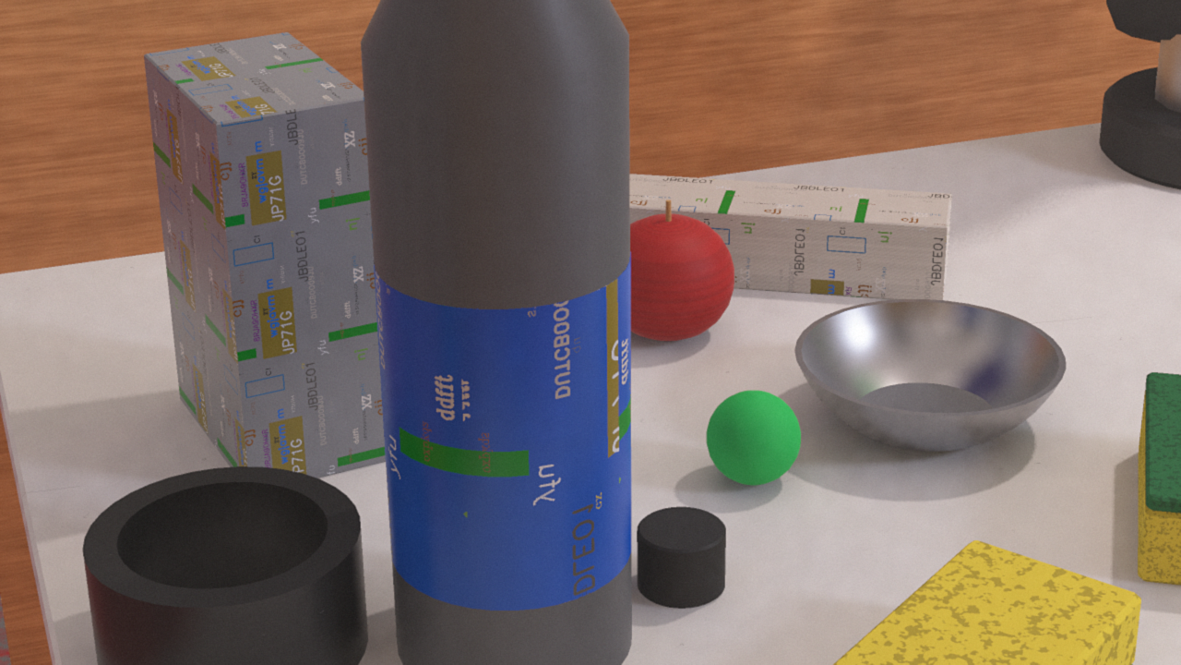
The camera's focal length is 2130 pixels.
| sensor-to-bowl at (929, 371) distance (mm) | 979 |
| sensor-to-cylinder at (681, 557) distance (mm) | 804 |
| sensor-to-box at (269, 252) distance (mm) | 859 |
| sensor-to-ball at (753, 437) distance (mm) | 877 |
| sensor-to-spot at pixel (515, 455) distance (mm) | 716 |
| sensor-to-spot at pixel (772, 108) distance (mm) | 1473 |
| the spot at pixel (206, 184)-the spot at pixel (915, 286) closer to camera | spot at pixel (206, 184) |
